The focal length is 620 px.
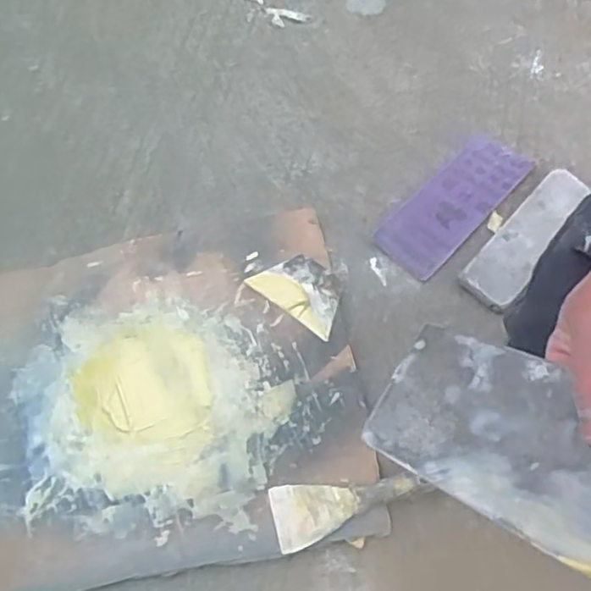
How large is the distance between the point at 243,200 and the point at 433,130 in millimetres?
318

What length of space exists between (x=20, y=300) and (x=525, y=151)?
2.501 ft

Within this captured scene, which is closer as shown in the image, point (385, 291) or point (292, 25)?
point (385, 291)

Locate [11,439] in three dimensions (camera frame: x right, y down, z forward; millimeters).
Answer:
(-355, 181, 776)

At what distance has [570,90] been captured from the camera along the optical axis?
38.92 inches

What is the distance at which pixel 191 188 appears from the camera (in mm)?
938

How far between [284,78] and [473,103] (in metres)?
0.309

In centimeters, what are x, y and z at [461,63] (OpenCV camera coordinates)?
(27.6, -38.4, 102.8)

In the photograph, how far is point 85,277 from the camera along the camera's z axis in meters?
0.856

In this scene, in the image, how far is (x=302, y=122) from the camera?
3.238 ft

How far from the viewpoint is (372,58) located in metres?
1.033

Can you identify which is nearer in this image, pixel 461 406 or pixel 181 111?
pixel 461 406

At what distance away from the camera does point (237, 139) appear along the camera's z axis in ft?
3.223

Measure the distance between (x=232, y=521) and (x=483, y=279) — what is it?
1.467 feet

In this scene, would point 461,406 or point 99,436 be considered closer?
point 461,406

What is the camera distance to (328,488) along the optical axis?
0.723 meters

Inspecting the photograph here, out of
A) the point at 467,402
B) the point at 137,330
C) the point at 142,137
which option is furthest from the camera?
the point at 142,137

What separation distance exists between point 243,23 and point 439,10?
1.125 ft

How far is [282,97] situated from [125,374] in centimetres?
51.8

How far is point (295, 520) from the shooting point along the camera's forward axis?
2.353 ft

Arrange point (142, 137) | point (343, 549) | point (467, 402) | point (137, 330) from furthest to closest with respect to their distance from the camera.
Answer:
point (142, 137) → point (137, 330) → point (343, 549) → point (467, 402)

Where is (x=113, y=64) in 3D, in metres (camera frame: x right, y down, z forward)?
(-0.309, -0.391, 1.049)

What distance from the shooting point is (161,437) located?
30.04 inches
